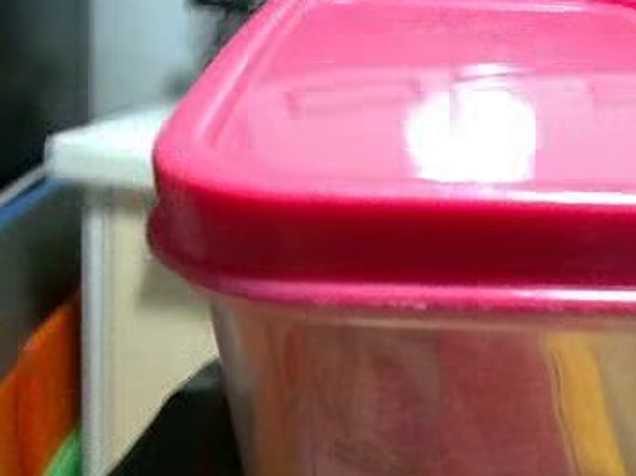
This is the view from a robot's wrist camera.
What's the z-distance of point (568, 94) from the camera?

I'd say 7.1 centimetres.

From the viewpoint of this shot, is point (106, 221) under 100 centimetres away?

Yep.

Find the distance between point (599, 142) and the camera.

6.0 centimetres.

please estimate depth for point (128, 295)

Roughly 69.2 centimetres from the viewpoint.

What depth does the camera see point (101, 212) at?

Approximately 66.4 centimetres.

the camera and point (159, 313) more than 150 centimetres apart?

Nope.

